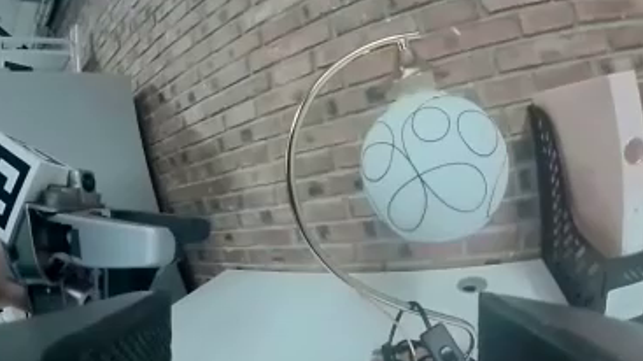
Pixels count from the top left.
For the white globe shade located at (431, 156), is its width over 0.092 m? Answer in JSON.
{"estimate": true}
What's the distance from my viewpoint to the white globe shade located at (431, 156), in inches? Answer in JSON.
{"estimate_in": 6.9}
